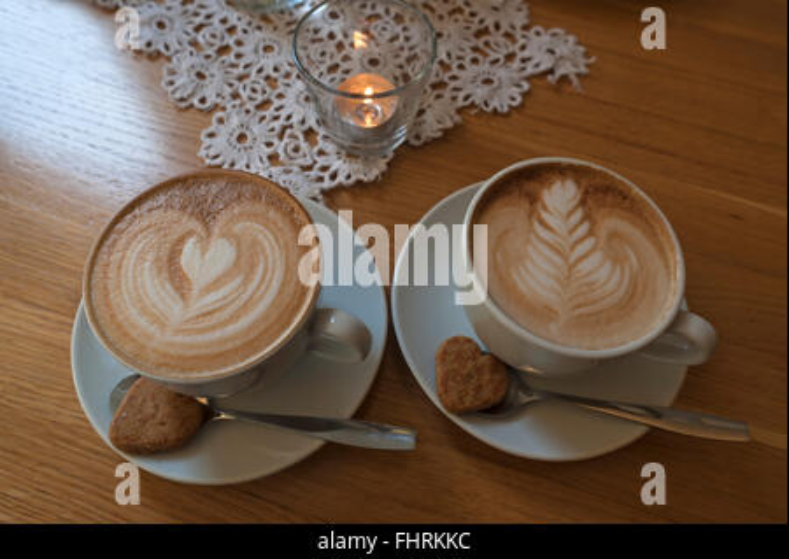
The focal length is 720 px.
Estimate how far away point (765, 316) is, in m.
0.389
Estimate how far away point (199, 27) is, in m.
0.474
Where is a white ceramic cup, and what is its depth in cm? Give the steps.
Pixel: (272, 361)
Opposite edges: (86, 274), (363, 358)
Size in the image = √((363 - 86)² + (358 - 274)²) = 289 px
Physical size ≈ 13.2 cm
Distance from the camera = focal length · physical size / size in the image = 720 · 13.2 / 289 = 32.9 cm
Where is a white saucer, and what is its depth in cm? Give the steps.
Pixel: (272, 396)
Opposite edges: (104, 438), (381, 351)
Size in the image = √((381 - 104)² + (438 - 351)²) = 290 px
Physical size ≈ 14.1 cm
Distance from the camera = focal length · physical size / size in the image = 720 · 14.1 / 290 = 35.0 cm
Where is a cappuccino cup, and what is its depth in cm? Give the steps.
Pixel: (213, 286)
Opposite edges: (90, 258), (367, 328)
Size in the image = √((367 - 90)² + (328 - 258)²) = 286 px
Physical size ≈ 13.1 cm
Distance from the camera = focal length · physical size / size in the image = 720 · 13.1 / 286 = 33.0 cm
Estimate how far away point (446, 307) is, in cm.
37.8
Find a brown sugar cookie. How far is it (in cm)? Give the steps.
Pixel: (155, 419)
Opposite edges: (109, 428), (206, 410)
Size in the image = √((206 - 109)² + (428 - 410)²) = 99 px
Physical size ≈ 4.5 cm
Distance from the camera = focal length · physical size / size in the image = 720 · 4.5 / 99 = 32.7 cm
